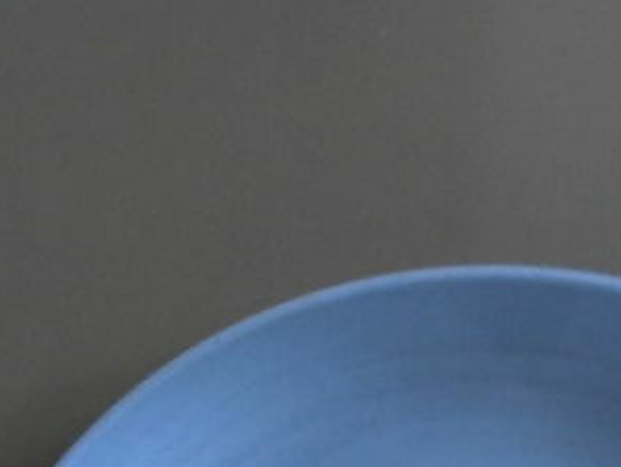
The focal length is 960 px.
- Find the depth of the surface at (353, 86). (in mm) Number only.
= 246
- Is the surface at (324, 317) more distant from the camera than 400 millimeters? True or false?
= false
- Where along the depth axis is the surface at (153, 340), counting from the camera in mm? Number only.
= 246
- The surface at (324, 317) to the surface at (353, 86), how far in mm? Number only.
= 67
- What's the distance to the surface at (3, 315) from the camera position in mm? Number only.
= 257
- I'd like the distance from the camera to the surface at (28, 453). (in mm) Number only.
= 249
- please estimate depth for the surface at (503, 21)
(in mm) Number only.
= 241
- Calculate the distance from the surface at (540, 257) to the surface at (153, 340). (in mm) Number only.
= 99
